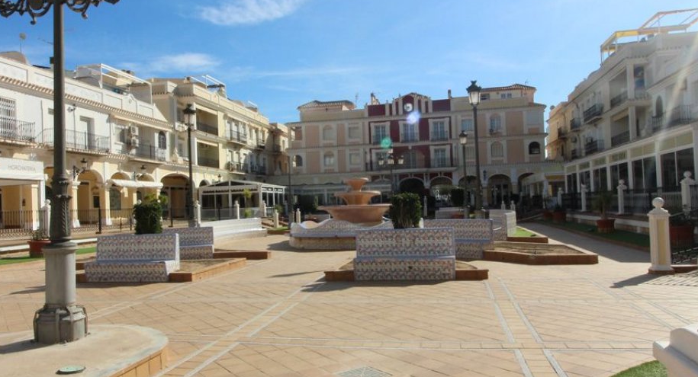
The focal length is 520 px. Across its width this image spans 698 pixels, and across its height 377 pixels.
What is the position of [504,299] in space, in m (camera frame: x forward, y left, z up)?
(7.34, -2.18, -1.57)

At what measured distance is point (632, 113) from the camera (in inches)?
1274

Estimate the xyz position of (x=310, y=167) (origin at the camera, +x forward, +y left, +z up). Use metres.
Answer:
(52.15, 3.87, 2.03)

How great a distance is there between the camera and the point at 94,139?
28374mm

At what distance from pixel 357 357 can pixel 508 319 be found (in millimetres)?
2267

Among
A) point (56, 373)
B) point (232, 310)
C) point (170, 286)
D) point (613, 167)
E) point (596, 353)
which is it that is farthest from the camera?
point (613, 167)

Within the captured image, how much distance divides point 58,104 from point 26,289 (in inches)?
248

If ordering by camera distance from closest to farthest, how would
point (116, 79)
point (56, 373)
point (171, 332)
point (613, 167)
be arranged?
point (56, 373) → point (171, 332) → point (613, 167) → point (116, 79)

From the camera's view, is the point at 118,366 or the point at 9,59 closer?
the point at 118,366

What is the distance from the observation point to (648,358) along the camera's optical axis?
4.52m

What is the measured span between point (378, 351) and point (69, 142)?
25991 mm

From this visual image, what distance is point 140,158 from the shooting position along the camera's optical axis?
31509mm

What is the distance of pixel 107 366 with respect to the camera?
158 inches

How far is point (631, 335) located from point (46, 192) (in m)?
30.1

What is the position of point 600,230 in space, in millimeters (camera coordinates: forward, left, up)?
(19700, -9343, -1581)

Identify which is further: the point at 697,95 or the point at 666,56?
the point at 666,56

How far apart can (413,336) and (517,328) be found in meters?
1.19

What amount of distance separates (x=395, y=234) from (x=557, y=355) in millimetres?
4773

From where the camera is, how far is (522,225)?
29745 millimetres

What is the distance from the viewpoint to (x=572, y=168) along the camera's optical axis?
3390cm

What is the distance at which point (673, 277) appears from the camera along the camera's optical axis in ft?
30.1

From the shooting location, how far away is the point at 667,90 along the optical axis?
28070 millimetres

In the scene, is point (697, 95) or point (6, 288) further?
point (697, 95)
